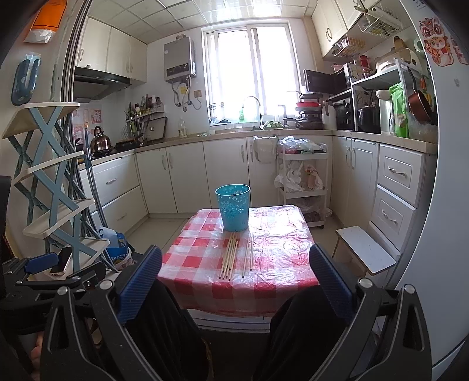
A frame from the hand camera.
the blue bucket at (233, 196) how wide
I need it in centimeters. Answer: 11.1 cm
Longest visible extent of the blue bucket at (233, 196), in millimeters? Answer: 194 mm
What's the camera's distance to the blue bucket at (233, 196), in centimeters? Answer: 63.3 cm
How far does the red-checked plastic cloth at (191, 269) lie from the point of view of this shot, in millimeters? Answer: 494 mm
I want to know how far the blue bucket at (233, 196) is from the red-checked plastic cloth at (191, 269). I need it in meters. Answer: 0.285 m
